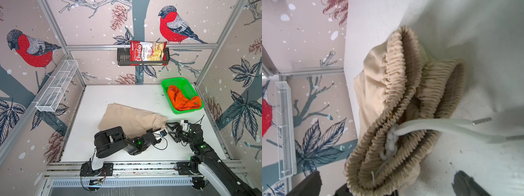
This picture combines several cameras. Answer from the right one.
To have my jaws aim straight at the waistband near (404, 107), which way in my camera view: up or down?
Up.
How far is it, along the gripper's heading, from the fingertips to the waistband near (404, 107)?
3.8 cm.
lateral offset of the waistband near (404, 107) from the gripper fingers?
Right by 1.5 cm.
